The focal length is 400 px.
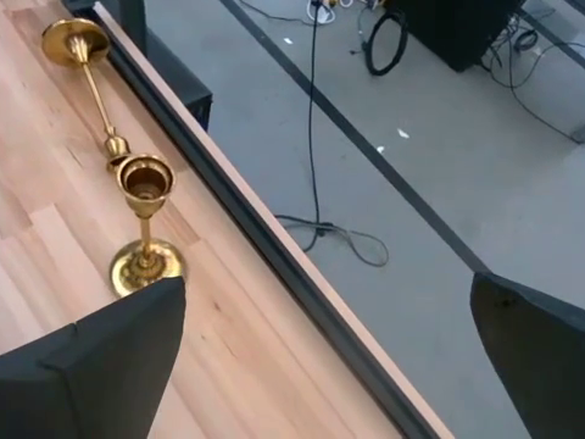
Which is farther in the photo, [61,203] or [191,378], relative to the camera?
[61,203]

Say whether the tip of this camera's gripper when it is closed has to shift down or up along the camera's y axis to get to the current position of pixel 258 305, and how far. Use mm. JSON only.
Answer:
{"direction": "down", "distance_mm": 62}

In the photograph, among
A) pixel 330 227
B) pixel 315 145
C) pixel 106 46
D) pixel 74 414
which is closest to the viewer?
pixel 74 414

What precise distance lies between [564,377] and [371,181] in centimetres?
160.4

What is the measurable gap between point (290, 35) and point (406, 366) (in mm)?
1618

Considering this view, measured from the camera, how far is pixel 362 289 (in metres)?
1.388

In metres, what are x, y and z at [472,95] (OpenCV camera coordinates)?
(0.981, -0.674, 2.131)

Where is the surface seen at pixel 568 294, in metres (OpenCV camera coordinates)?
(1.160, 0.315, 1.627)

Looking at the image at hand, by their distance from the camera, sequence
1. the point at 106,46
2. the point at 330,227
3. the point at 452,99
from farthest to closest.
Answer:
the point at 452,99 → the point at 330,227 → the point at 106,46

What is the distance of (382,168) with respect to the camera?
1.694 metres

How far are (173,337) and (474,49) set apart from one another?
8.148 feet

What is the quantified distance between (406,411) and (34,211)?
0.382 meters

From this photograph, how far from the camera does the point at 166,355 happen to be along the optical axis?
0.301ft

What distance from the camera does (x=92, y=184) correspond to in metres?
0.389

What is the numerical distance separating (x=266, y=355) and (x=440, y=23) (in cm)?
229.4

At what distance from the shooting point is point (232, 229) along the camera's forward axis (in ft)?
1.322

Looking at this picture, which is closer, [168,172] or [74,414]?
[74,414]

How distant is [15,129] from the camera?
0.396 m

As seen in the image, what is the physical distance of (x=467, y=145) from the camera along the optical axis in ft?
6.297

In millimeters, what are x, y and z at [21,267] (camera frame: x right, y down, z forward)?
(-232, 41, 335)

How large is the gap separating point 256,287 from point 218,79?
1.517 m

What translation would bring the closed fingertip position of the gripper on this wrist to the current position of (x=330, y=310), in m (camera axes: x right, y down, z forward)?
(0.025, 0.067, 0.262)

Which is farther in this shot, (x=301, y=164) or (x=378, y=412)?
(x=301, y=164)

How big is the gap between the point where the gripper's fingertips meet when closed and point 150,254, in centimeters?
27.6

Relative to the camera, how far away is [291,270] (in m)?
0.380

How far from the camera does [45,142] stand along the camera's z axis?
398 mm

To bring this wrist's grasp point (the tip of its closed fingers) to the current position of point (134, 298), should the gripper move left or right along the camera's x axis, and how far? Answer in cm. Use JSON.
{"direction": "left", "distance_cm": 4.7}
